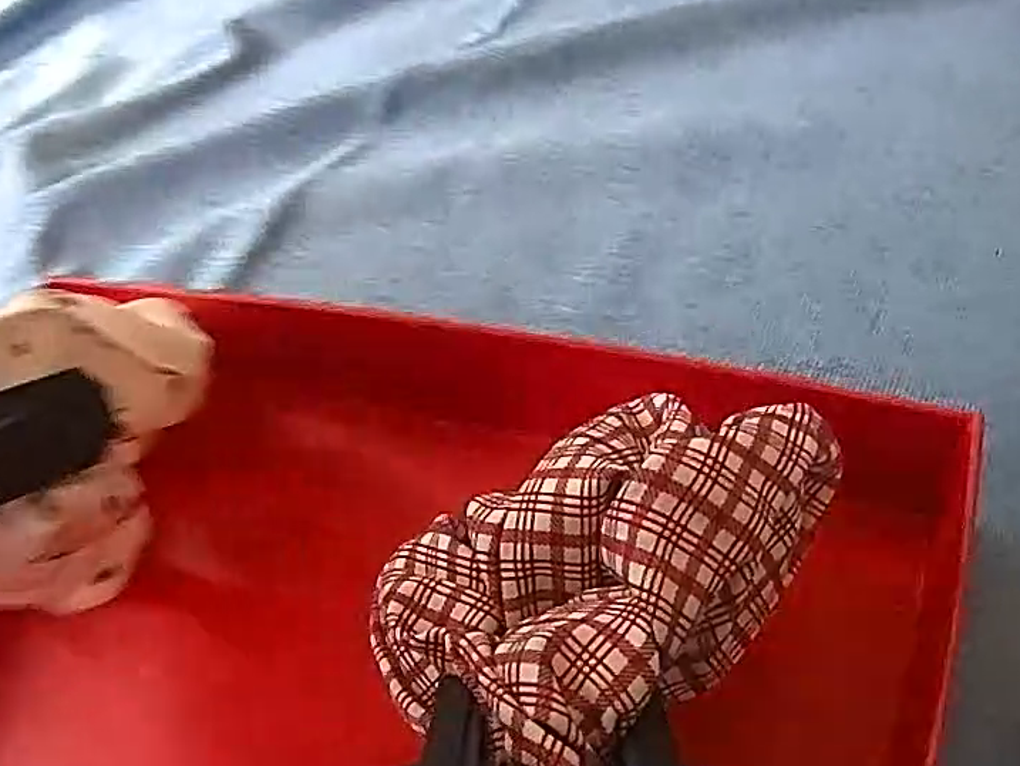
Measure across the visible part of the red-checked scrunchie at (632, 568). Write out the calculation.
True size ~ 4.6 cm
Edge pixels: (420, 538), (685, 697)
Size in the image = sqrt((685 - 420)**2 + (697 - 538)**2) = 309 px
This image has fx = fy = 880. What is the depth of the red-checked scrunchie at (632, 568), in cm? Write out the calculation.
Depth = focal length * true size / size in the image = 880 * 4.6 / 309 = 13.1 cm
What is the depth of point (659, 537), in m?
0.121
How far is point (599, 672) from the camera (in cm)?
11.0
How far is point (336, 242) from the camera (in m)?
0.244
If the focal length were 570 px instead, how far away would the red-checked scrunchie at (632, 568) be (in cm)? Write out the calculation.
Depth = focal length * true size / size in the image = 570 * 4.6 / 309 = 8.5 cm
